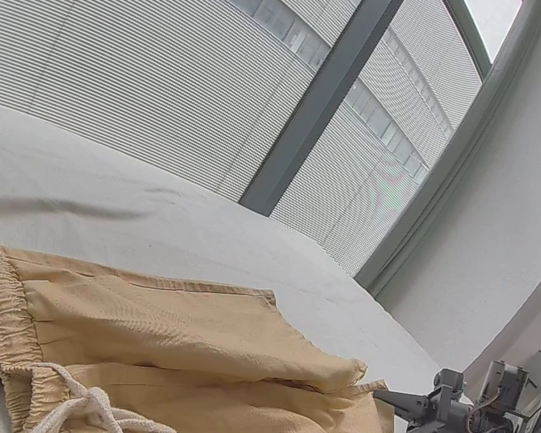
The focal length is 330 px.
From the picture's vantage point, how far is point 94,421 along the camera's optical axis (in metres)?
0.157

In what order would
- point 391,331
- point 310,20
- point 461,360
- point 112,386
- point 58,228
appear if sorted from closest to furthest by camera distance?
point 112,386 < point 58,228 < point 391,331 < point 310,20 < point 461,360

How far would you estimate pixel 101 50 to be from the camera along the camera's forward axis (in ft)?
3.135

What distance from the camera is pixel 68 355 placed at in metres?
0.176

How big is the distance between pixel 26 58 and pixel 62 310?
3.400 ft

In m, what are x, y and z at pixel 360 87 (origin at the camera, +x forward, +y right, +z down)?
(1.517, 0.413, -0.580)

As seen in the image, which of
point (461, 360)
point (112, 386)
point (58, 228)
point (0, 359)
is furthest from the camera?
point (461, 360)

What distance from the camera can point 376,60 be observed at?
1.500 meters

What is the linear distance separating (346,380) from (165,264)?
300 millimetres

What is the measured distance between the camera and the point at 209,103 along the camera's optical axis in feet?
4.127

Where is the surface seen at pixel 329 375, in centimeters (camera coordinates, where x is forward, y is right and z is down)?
(35.2, 7.5, 17.6)

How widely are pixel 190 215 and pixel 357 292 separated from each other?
2.404 feet

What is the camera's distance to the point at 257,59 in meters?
1.288

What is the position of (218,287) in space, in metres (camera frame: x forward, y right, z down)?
(0.477, -0.076, 0.103)

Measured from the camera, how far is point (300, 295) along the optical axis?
73.8 centimetres

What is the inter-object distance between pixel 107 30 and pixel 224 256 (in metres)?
0.848

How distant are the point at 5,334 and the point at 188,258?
377mm

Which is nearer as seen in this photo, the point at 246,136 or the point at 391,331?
the point at 391,331

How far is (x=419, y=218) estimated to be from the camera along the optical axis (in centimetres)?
200.0

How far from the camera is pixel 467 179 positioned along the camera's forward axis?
1.975m

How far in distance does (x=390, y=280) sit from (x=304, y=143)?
106.7 cm

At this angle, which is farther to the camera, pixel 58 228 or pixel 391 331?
pixel 391 331

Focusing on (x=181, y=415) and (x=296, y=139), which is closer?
(x=181, y=415)
